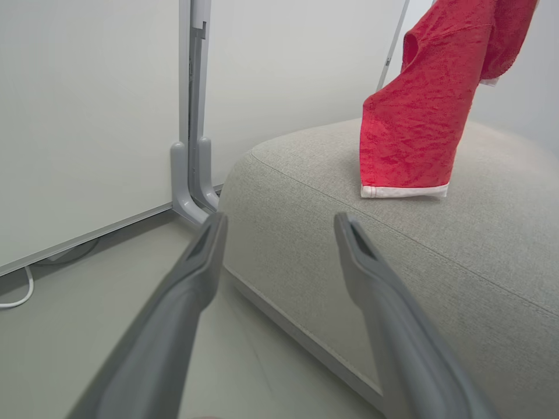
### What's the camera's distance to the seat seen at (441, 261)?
Its depth is about 30 cm.

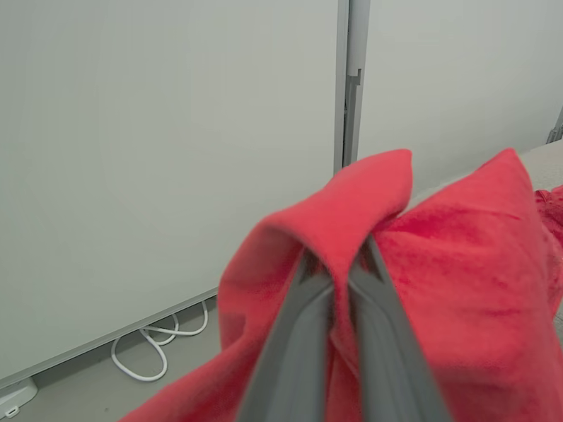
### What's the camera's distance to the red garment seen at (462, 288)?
Its depth is about 9 cm.

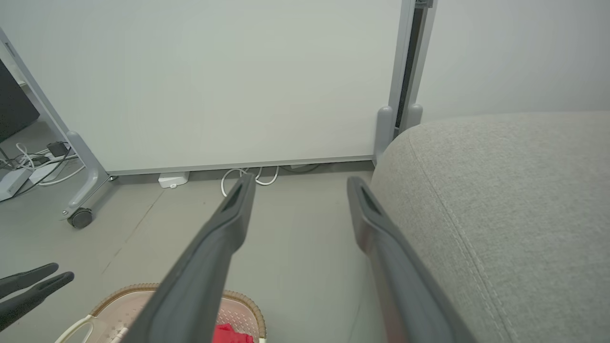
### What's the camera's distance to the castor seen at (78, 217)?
Its depth is about 69 cm.

